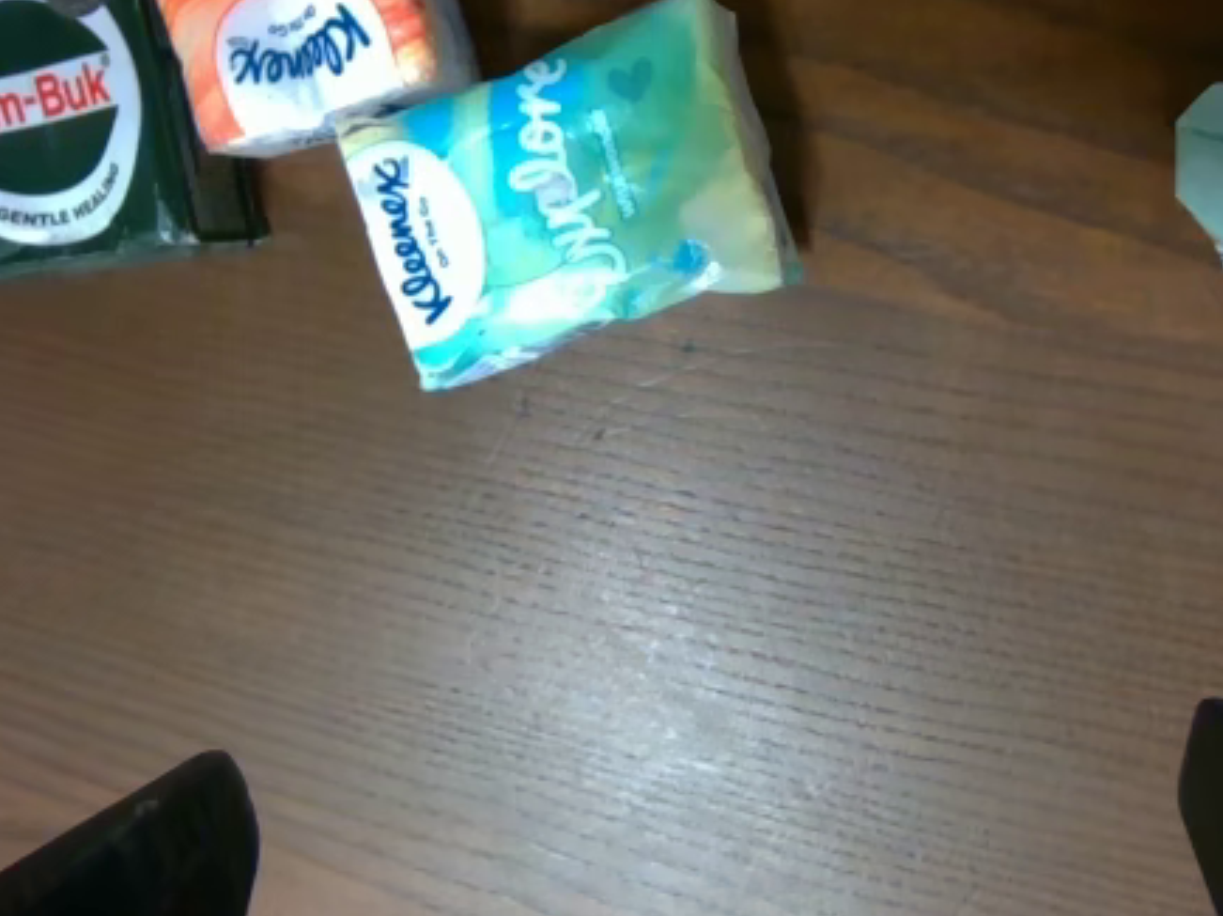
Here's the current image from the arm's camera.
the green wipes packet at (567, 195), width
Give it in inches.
1.7 inches
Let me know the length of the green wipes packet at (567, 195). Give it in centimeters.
7.2 centimeters
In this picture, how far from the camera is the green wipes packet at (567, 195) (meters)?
0.154 meters
